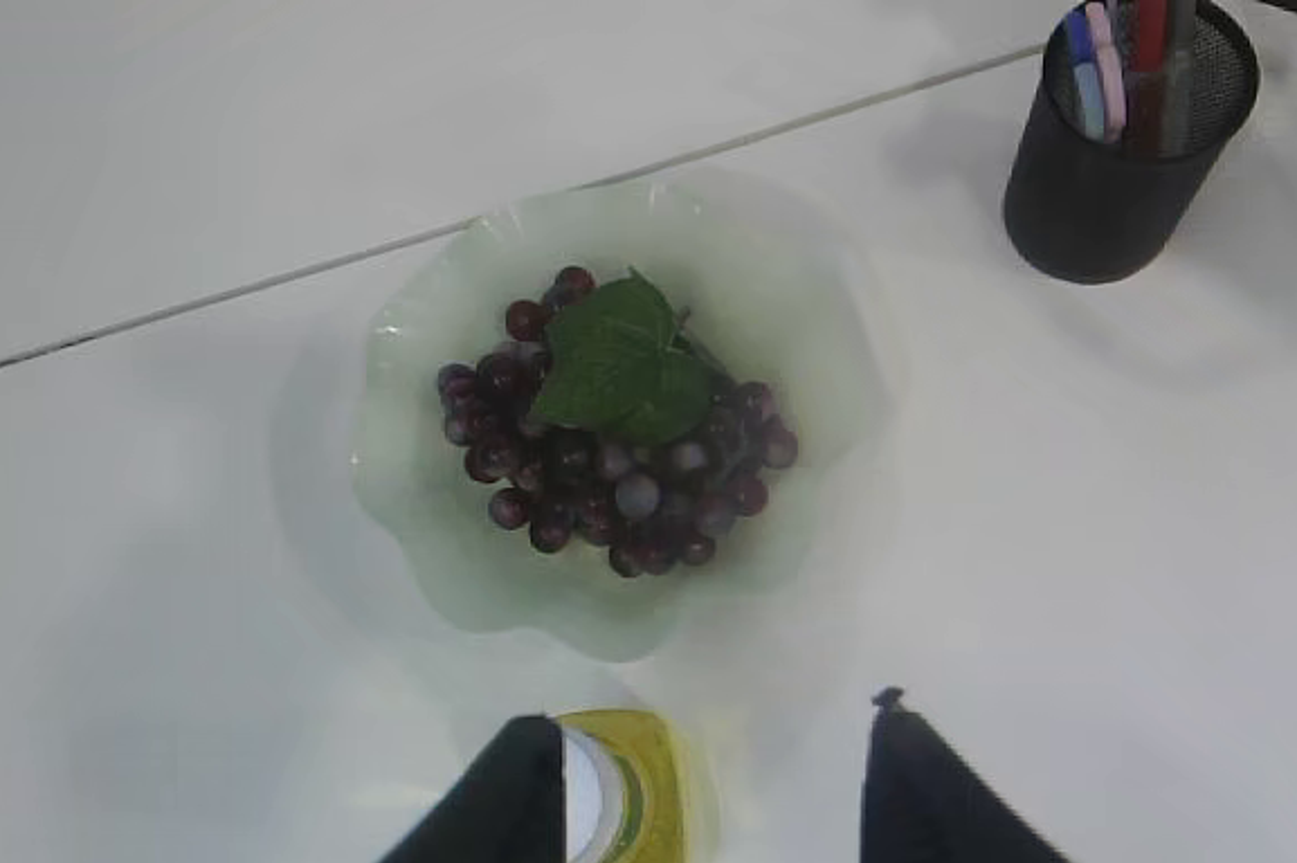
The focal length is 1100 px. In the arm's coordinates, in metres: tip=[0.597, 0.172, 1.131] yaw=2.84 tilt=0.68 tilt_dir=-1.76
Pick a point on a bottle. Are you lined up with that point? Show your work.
Bottle: at (626, 796)
Spot straight below the gripper: (778, 838)
Offset right in the image: about -0.038 m
Offset up in the image: about 0.008 m
Image right, in the arm's axes = (cos(yaw), sin(yaw)) = (cos(2.84), sin(2.84)) = (-0.955, 0.297)
Image up, in the arm's axes = (-sin(yaw), cos(yaw)) = (-0.297, -0.955)
Move = offset right * image right + offset up * image up = -0.038 * (-0.955, 0.297) + 0.008 * (-0.297, -0.955) = (0.034, -0.019) m
Target = tip + move = (0.597, 0.172) + (0.034, -0.019) = (0.631, 0.153) m
Distance to move = sqrt(0.034^2 + (-0.019)^2) = 0.039 m
Lined up (within 0.02 m)? 0.039 >= 0.02, so no
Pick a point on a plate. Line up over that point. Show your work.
Plate: at (410, 371)
Spot straight below the gripper: (778, 838)
Offset right in the image: about -0.166 m
Offset up in the image: about 0.205 m
Image right, in the arm's axes = (cos(yaw), sin(yaw)) = (cos(2.84), sin(2.84)) = (-0.955, 0.297)
Image up, in the arm's axes = (-sin(yaw), cos(yaw)) = (-0.297, -0.955)
Move = offset right * image right + offset up * image up = -0.166 * (-0.955, 0.297) + 0.205 * (-0.297, -0.955) = (0.098, -0.245) m
Target = tip + move = (0.597, 0.172) + (0.098, -0.245) = (0.695, -0.073) m
Distance to move = sqrt(0.098^2 + (-0.245)^2) = 0.264 m
Lined up to begin with (within 0.02 m)? 0.264 >= 0.02, so no
